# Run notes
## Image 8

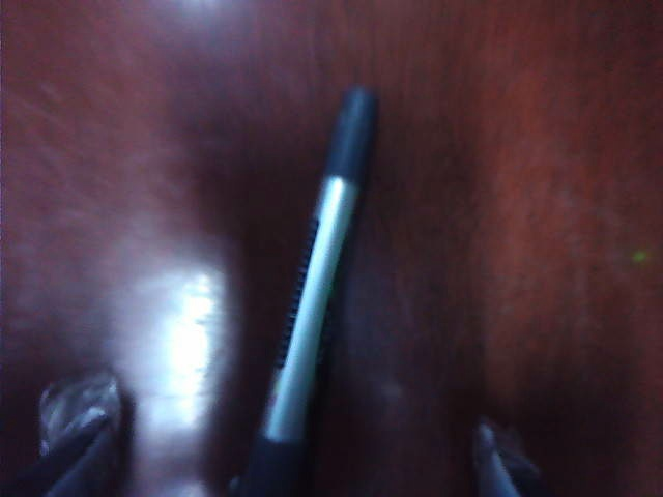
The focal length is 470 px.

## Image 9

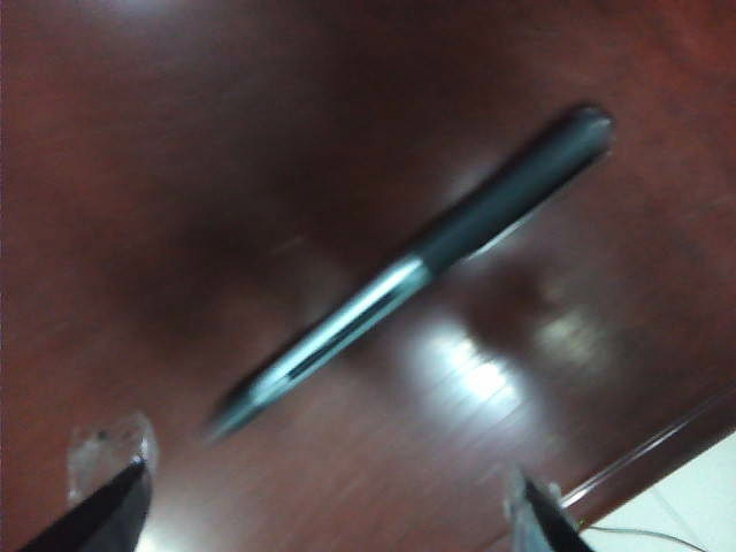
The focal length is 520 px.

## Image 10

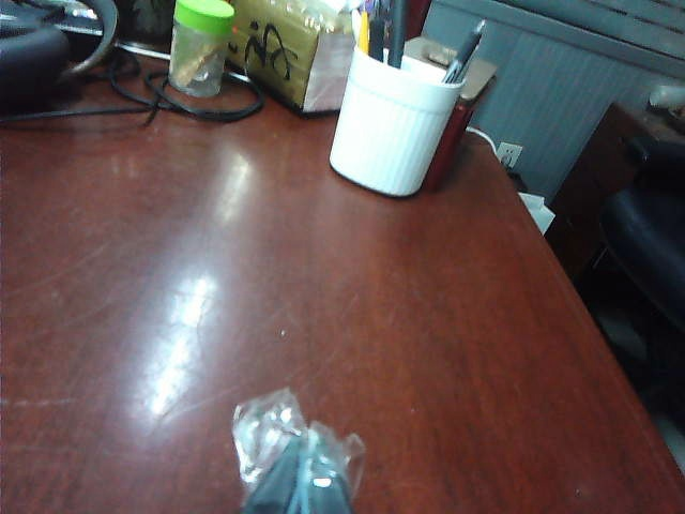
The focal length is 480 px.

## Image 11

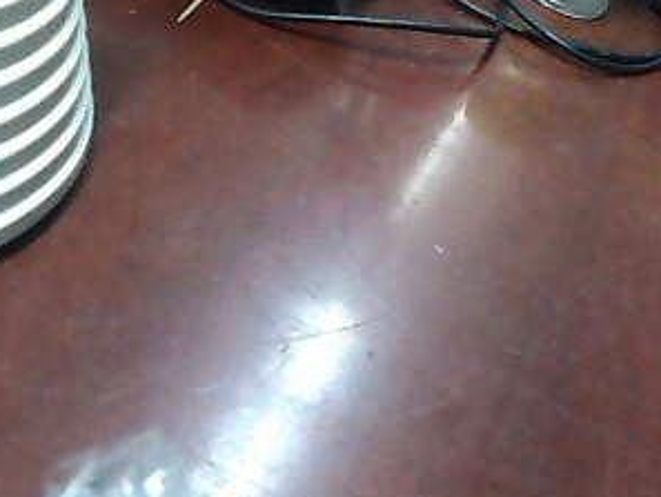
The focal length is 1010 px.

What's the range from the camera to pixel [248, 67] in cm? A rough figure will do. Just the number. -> 38
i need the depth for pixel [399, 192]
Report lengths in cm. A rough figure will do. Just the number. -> 35
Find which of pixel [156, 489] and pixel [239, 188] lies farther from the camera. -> pixel [239, 188]
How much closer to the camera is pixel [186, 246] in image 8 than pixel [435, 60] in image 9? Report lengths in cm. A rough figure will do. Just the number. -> 3
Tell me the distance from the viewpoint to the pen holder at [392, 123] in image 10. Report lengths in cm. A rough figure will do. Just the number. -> 37
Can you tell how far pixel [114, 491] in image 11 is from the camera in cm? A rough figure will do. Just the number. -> 23
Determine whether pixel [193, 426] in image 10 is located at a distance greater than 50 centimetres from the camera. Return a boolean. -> False
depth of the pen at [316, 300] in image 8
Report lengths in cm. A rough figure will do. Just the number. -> 10
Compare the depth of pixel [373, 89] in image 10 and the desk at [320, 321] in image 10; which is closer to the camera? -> desk at [320, 321] in image 10
